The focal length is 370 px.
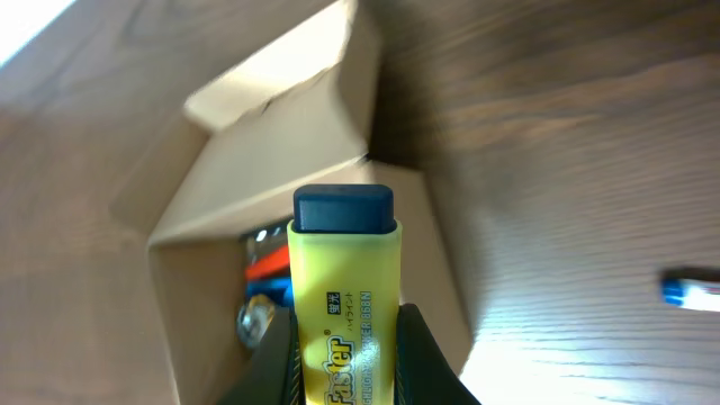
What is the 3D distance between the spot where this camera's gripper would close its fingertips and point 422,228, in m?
0.16

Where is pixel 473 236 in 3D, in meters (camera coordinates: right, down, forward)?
(0.083, 0.026, 0.260)

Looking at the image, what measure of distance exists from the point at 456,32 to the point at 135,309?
463mm

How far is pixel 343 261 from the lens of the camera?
0.263 feet

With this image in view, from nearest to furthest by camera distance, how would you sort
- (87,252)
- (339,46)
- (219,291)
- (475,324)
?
1. (475,324)
2. (339,46)
3. (219,291)
4. (87,252)

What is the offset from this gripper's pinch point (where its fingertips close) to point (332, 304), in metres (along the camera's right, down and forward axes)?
(-0.005, -0.012, -0.013)

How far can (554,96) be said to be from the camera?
0.773 ft

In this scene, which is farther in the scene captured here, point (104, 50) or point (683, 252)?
point (104, 50)

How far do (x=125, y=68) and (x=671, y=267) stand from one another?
1.843ft

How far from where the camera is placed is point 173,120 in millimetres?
405

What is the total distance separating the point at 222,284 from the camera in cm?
31.6

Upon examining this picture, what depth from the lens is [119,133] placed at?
1.484ft

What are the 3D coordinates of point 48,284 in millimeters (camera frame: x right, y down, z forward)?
(-459, 124, 538)

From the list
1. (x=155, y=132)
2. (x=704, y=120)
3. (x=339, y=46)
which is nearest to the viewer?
(x=704, y=120)

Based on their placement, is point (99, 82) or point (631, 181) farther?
point (99, 82)

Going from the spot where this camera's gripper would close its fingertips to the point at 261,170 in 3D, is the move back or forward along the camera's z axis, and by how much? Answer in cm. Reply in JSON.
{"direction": "forward", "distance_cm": 14.6}

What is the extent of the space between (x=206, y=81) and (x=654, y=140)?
384 millimetres

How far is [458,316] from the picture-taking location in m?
0.26

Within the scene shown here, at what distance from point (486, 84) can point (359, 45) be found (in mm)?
93

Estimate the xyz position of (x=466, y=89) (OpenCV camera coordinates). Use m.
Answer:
(0.079, -0.080, 0.261)

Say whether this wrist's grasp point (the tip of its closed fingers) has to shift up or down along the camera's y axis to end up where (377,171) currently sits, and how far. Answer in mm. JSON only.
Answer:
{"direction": "up", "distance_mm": 51}

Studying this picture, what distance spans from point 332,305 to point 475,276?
0.20 m

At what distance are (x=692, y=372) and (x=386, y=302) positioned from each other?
0.767ft

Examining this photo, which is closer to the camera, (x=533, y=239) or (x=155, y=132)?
(x=533, y=239)

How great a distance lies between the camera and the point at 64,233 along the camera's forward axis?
1.689ft

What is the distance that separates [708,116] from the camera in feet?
0.66

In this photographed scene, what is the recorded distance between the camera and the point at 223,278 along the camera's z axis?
31.9 cm
